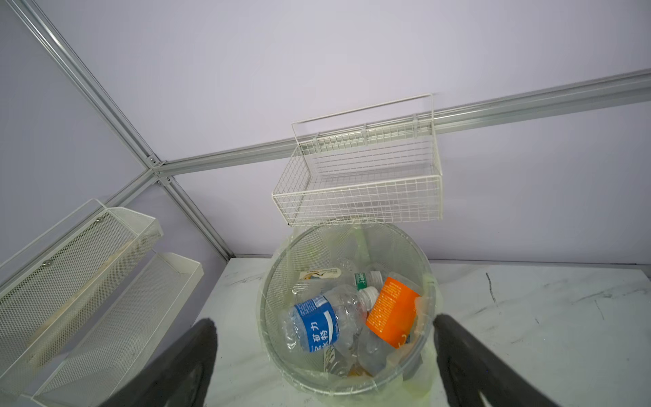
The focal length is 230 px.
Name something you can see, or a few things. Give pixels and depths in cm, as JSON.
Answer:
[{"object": "orange-labelled bottle", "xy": [391, 309], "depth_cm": 32.5}, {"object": "blue-labelled bottle", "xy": [317, 326], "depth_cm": 31.4}]

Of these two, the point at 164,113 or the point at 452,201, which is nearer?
the point at 452,201

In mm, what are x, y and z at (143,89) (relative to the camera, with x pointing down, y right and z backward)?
(-236, -418, -535)

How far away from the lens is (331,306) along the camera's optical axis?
1.087ft

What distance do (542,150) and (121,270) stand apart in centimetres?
84.2

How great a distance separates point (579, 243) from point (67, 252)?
1.116 m

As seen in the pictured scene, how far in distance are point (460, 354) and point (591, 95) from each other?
45.7 centimetres

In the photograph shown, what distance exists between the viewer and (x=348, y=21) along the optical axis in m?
0.350

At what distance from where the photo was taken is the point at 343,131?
0.458 meters

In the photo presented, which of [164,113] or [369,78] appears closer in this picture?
[369,78]

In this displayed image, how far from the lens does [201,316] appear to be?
2.414ft

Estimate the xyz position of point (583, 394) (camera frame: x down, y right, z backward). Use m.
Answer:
(0.309, 0.437, -0.383)

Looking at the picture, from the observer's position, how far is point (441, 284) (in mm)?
580

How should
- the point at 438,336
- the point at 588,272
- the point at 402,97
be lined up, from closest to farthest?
the point at 438,336
the point at 402,97
the point at 588,272

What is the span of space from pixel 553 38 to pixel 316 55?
1.094 feet

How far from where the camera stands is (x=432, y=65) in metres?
0.359

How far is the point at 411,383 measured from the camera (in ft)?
0.904

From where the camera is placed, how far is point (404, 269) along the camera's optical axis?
387 mm
